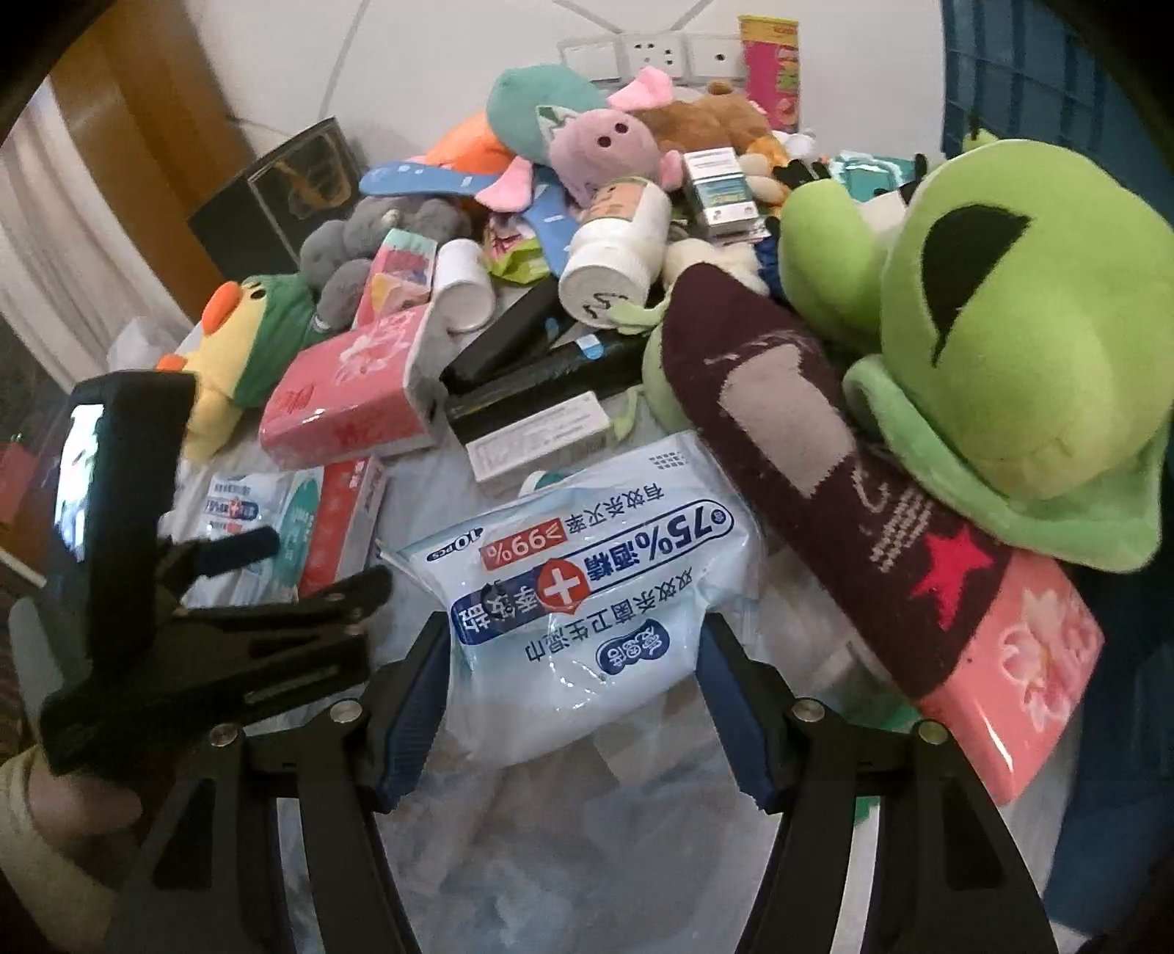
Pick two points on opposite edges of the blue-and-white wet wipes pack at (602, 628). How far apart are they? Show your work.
Actual size ≈ 6.4 cm
Edges: (543, 490), (636, 707)
Size in pixels = √((636 − 543)² + (707 − 490)²) = 236 px
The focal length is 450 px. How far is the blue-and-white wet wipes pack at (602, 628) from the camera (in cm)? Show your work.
Depth = focal length × actual size ÷ size in pixels = 450 × 6.4 ÷ 236 = 12.2 cm
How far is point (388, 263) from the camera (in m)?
0.25
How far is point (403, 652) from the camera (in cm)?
19.5
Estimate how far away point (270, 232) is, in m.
0.38
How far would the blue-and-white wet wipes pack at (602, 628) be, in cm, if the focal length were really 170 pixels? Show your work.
Depth = focal length × actual size ÷ size in pixels = 170 × 6.4 ÷ 236 = 4.6 cm
